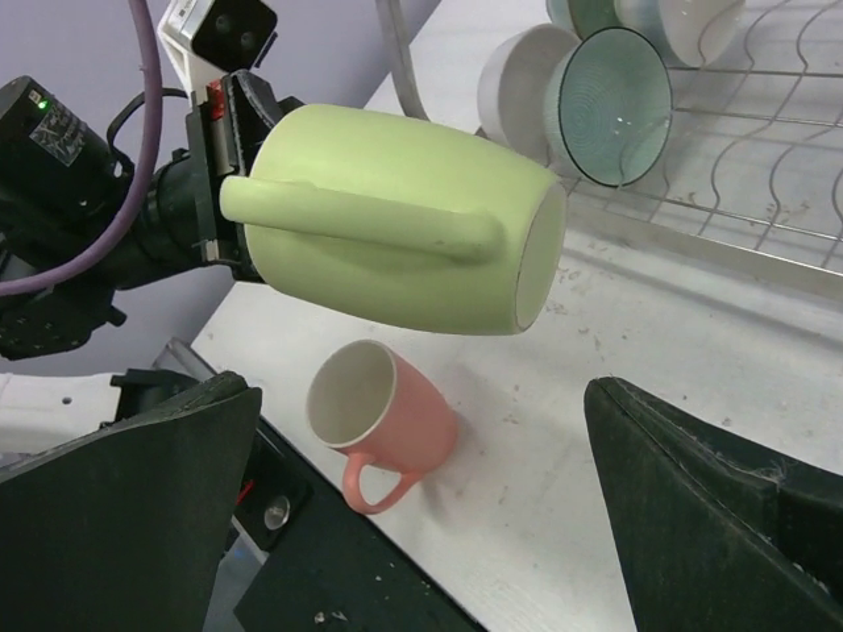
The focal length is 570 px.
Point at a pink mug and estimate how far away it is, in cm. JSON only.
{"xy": [382, 418], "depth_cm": 37.7}
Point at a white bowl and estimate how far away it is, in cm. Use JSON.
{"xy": [526, 58], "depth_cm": 44.0}
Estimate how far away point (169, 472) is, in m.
0.102
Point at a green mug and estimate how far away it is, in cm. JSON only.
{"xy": [401, 217], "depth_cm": 16.7}
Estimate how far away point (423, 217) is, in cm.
16.9
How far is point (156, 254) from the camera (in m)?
0.309
